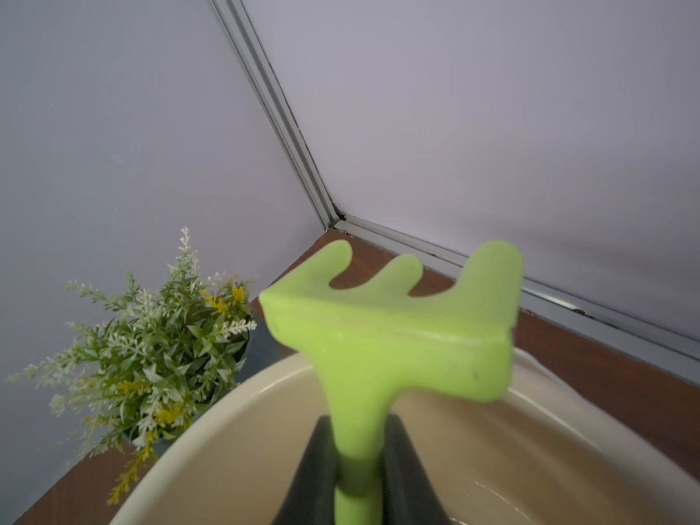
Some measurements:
The difference in camera distance, point column 310, row 121 minus point column 452, row 230, is 7.4 cm.
The difference in camera distance, point column 384, row 32 minus point column 693, row 79, is 11.0 cm.
The difference in camera distance, point column 123, row 220 minus point column 643, row 138, is 20.2 cm.
Judging by eye, point column 201, row 76 is 40.0 cm from the camera.
